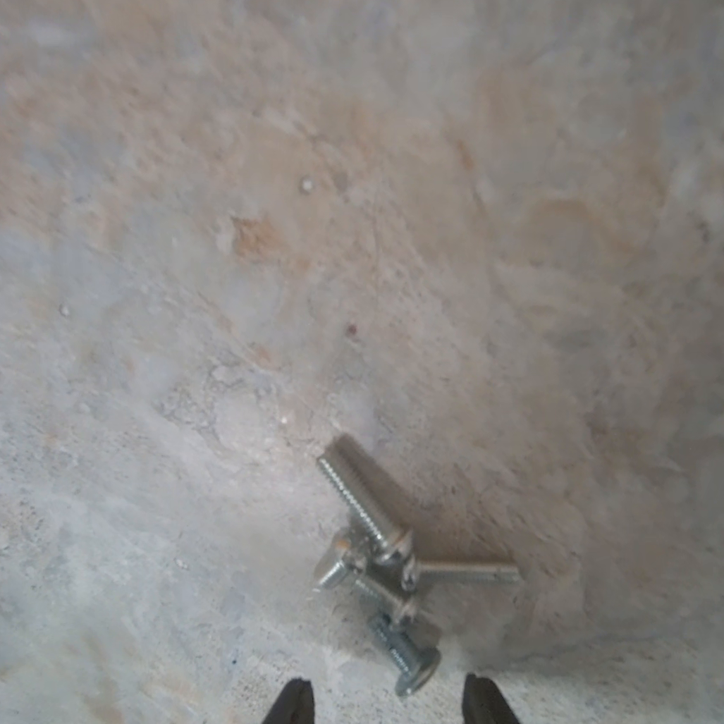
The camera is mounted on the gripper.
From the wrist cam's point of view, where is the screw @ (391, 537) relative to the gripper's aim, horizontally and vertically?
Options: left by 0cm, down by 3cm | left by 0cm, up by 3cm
left by 0cm, up by 3cm
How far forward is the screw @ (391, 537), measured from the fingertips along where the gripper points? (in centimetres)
1cm
